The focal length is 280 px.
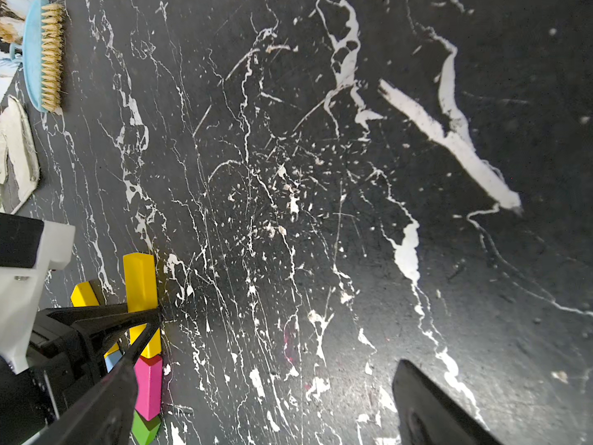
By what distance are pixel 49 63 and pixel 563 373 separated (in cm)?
48.7

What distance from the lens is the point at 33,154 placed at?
352 millimetres

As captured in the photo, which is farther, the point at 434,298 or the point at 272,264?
the point at 272,264

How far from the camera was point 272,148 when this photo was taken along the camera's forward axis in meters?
0.18

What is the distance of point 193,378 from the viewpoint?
9.62 inches

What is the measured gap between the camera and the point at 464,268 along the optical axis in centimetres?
14.0

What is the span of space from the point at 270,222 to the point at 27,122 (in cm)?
42.1

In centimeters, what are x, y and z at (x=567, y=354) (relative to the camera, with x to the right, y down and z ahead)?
(11.0, 5.0, 12.8)

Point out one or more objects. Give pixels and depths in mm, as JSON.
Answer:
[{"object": "yellow stub", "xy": [149, 348], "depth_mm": 253}]

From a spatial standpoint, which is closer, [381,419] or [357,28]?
[357,28]

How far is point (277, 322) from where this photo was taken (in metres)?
0.19

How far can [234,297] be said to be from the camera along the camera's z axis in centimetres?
21.0

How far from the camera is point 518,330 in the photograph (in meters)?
0.13

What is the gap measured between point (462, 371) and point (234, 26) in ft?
0.75

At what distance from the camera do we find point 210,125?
0.656 ft

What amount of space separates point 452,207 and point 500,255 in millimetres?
27

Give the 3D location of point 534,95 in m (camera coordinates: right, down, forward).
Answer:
(0.094, -0.047, 0.121)

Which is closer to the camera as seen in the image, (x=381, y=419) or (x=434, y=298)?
(x=434, y=298)
